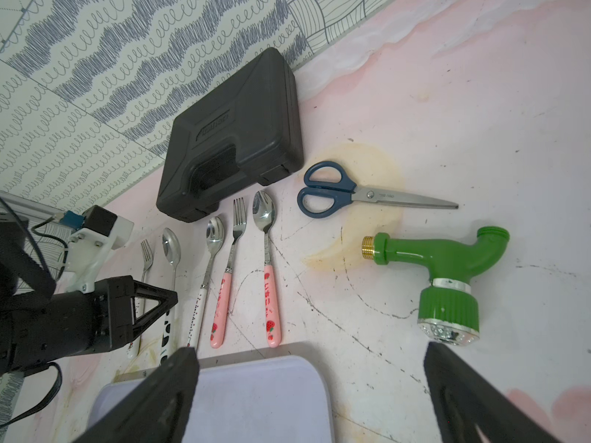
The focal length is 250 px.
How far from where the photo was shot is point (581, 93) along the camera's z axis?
0.623ft

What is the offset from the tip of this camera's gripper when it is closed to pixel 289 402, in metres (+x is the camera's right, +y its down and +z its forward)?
(-0.011, 0.108, 0.137)

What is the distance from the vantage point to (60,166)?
23.73 inches

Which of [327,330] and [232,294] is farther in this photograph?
[232,294]

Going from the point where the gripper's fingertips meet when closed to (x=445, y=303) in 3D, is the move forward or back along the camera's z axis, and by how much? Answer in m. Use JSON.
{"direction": "forward", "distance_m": 0.068}

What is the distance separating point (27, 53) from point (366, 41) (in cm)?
53.1

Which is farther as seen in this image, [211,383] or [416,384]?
[211,383]

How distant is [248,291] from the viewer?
31.0 centimetres

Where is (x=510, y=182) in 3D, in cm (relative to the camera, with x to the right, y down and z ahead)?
(17.9, -3.1, 19.6)

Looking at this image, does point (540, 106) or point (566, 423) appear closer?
point (566, 423)

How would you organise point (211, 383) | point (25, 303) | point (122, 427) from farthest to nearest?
point (211, 383), point (25, 303), point (122, 427)

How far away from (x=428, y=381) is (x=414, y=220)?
159mm

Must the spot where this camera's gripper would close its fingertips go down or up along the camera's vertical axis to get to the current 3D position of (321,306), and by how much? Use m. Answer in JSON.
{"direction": "down", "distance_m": 0.031}

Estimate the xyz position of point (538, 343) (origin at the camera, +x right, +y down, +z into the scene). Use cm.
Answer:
(16.1, 7.5, 15.7)

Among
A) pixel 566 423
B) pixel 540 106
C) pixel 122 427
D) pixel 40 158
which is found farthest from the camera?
pixel 40 158

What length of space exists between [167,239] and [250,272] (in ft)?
0.596

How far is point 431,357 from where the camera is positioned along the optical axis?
0.089 meters

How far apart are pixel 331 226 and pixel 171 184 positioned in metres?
0.248

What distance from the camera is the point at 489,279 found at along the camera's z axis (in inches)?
7.16

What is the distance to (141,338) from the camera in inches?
15.51

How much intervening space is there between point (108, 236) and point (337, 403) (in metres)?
0.309

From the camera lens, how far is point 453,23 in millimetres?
283

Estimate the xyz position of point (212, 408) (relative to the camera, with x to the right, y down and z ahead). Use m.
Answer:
(-0.089, 0.189, 0.278)

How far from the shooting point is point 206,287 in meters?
0.349

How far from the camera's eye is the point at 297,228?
0.987 ft

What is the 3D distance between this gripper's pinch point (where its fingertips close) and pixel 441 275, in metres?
0.133

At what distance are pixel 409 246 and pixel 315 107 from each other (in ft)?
0.811
